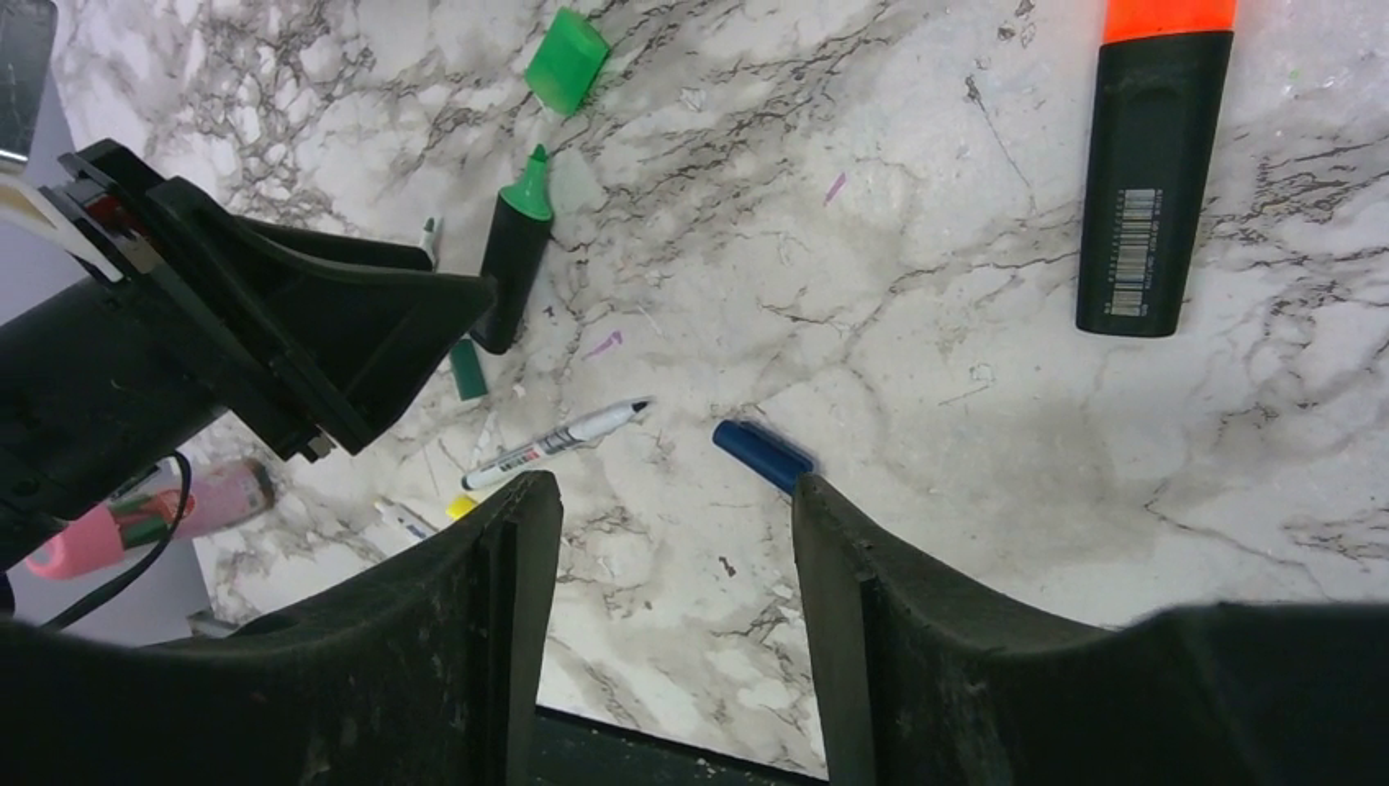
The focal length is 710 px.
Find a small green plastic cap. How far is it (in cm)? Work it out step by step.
Pixel: (570, 53)
Opposite edges: (539, 47), (595, 78)
Size in pixels = √((595 − 539)² + (78 − 47)²) = 64 px
Physical size ≈ 2.5 cm
Distance = focal length × physical size / size in pixels = 710 × 2.5 / 64 = 27.7 cm
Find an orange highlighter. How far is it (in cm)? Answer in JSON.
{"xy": [1170, 36], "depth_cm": 16.6}
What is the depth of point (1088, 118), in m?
0.192
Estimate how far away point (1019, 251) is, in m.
0.209
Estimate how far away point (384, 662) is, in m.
0.067
